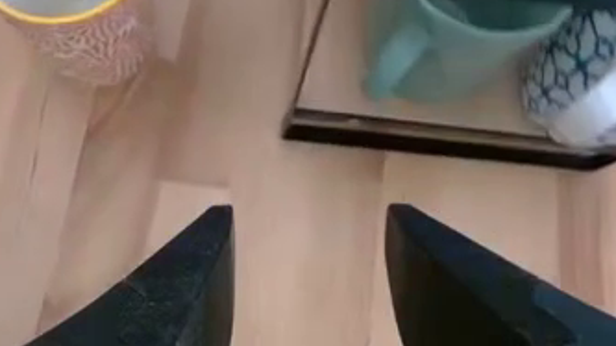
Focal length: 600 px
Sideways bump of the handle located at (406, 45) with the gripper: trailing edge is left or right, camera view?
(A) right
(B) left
(B) left
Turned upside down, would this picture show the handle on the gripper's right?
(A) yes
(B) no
(B) no
